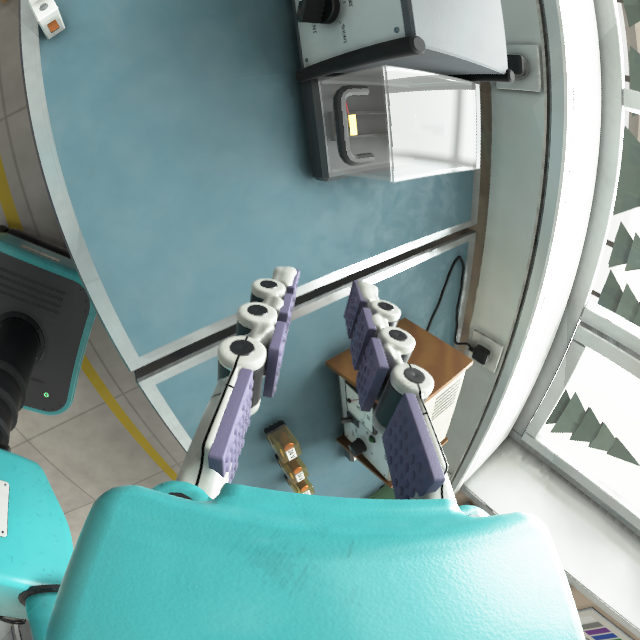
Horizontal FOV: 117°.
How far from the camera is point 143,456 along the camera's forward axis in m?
1.367

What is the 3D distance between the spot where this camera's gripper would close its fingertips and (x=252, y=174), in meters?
0.213

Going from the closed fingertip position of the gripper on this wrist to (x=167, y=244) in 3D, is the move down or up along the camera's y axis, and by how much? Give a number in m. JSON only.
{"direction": "up", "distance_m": 0.069}

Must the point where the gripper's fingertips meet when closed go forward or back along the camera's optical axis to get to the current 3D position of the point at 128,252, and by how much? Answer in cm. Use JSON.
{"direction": "forward", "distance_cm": 10.6}

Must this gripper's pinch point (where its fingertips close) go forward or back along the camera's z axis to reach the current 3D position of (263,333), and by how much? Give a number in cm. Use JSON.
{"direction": "back", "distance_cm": 4.6}

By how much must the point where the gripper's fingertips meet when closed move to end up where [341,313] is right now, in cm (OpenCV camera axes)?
(3.0, -0.5, 30.2)

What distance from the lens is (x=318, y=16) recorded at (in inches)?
6.97

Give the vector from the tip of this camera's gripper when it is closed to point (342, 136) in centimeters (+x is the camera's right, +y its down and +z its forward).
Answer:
(1.6, -13.8, 6.6)

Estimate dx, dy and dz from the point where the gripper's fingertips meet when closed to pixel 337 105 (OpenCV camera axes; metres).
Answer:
(0.012, -0.159, 0.051)

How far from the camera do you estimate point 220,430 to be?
6.6 cm

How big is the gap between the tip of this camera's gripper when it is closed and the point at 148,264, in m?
0.215

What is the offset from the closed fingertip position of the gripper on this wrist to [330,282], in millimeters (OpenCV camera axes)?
(13, -45, 265)

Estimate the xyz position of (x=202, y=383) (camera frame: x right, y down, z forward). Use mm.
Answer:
(-147, 79, 370)

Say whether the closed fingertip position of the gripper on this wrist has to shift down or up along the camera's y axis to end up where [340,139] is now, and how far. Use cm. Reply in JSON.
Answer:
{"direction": "up", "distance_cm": 13.6}

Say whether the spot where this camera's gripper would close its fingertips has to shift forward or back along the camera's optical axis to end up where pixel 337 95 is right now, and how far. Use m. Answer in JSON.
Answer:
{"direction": "forward", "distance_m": 0.047}

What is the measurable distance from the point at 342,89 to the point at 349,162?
0.061 m

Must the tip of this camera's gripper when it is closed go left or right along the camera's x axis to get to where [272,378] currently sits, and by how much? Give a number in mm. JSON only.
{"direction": "left", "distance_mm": 17}

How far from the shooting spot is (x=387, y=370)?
0.101m
